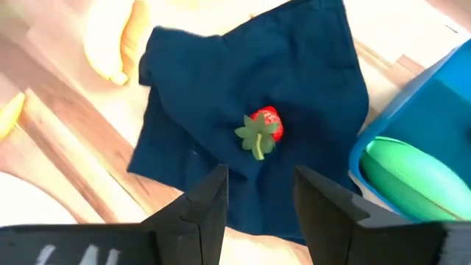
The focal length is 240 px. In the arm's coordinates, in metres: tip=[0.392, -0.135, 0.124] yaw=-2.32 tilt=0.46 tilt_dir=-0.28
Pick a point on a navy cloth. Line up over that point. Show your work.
Navy cloth: pixel (250, 110)
Spot straight below the gripper: (277, 159)
Gap right in the image ~ -0.024 m
Gap up in the image ~ 0.045 m
Image right, in the arm's axes = (cos(yaw), sin(yaw)) = (cos(-2.32), sin(-2.32)) = (-0.681, -0.732)
Image up, in the arm's axes = (-sin(yaw), cos(yaw)) = (0.732, -0.681)
Move = gap right * image right + gap up * image up = -0.024 * (-0.681, -0.732) + 0.045 * (0.732, -0.681) = (0.049, -0.013) m
Target = tip + move = (0.392, -0.135) + (0.049, -0.013) = (0.441, -0.148) m
Distance to move = sqrt(0.049**2 + (-0.013)**2) = 0.051 m
Already lined up (within 0.02 m)? 0.051 >= 0.02, so no
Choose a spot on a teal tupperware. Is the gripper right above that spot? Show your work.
Teal tupperware: pixel (426, 110)
Spot straight below the gripper: (277, 159)
Gap right in the image ~ 0.132 m
Gap up in the image ~ 0.044 m
Image right, in the arm's axes = (cos(yaw), sin(yaw)) = (cos(-2.32), sin(-2.32)) = (-0.681, -0.732)
Image up, in the arm's axes = (-sin(yaw), cos(yaw)) = (0.732, -0.681)
Move = gap right * image right + gap up * image up = 0.132 * (-0.681, -0.732) + 0.044 * (0.732, -0.681) = (-0.058, -0.127) m
Target = tip + move = (0.392, -0.135) + (-0.058, -0.127) = (0.334, -0.262) m
Distance to move = sqrt((-0.058)**2 + (-0.127)**2) = 0.140 m
Lined up (within 0.02 m)? 0.140 >= 0.02, so no
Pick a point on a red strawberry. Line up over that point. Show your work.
Red strawberry: pixel (262, 132)
Spot straight below the gripper: (277, 159)
Gap right in the image ~ -0.010 m
Gap up in the image ~ 0.024 m
Image right, in the arm's axes = (cos(yaw), sin(yaw)) = (cos(-2.32), sin(-2.32)) = (-0.681, -0.732)
Image up, in the arm's axes = (-sin(yaw), cos(yaw)) = (0.732, -0.681)
Move = gap right * image right + gap up * image up = -0.010 * (-0.681, -0.732) + 0.024 * (0.732, -0.681) = (0.024, -0.009) m
Target = tip + move = (0.392, -0.135) + (0.024, -0.009) = (0.416, -0.144) m
Distance to move = sqrt(0.024**2 + (-0.009)**2) = 0.026 m
Already lined up (within 0.02 m)? 0.026 >= 0.02, so no
